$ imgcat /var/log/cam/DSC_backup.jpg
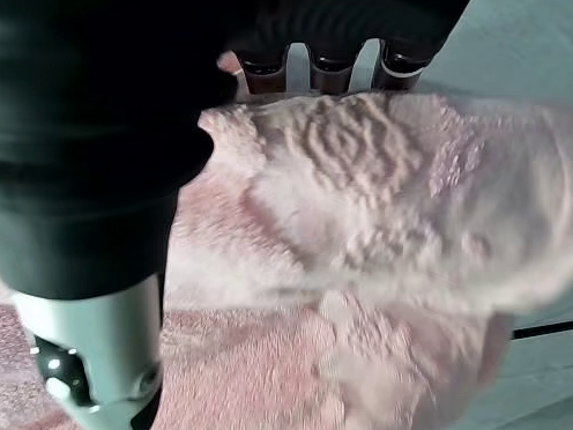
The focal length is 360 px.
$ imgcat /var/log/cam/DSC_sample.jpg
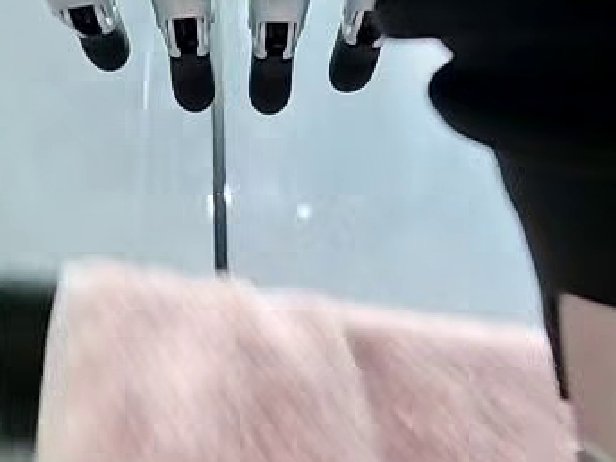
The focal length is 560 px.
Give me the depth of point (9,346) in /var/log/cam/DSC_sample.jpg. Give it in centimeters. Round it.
18 cm
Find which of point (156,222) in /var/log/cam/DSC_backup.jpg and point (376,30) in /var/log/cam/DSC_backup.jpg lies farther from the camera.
point (376,30) in /var/log/cam/DSC_backup.jpg
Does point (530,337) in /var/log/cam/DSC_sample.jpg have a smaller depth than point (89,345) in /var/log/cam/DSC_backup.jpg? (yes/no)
no
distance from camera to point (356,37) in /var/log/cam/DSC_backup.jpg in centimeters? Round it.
9 cm
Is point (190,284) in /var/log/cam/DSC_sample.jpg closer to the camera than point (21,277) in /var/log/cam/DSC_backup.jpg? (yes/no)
no
